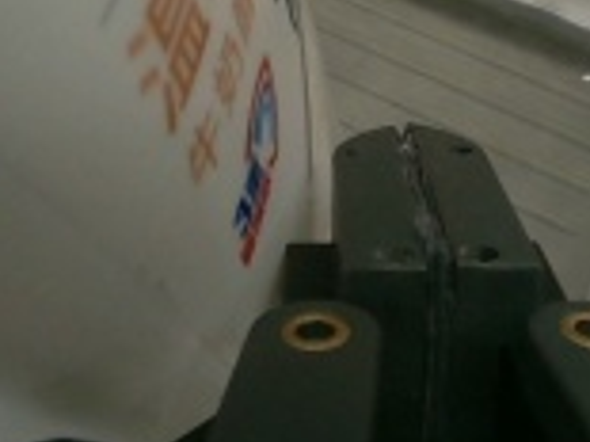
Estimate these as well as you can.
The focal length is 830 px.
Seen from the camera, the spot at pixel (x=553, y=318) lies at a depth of 74mm.
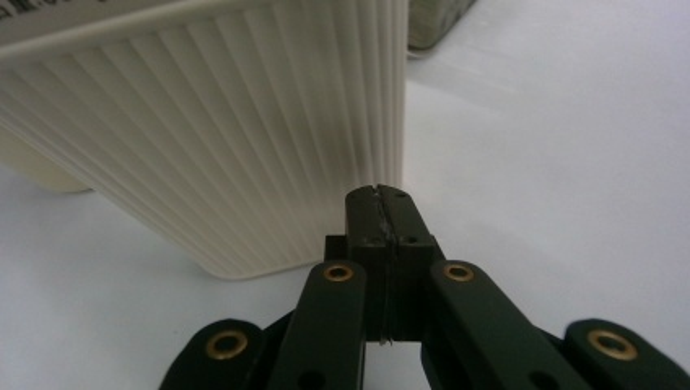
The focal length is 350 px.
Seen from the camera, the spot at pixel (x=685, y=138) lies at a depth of 162mm.
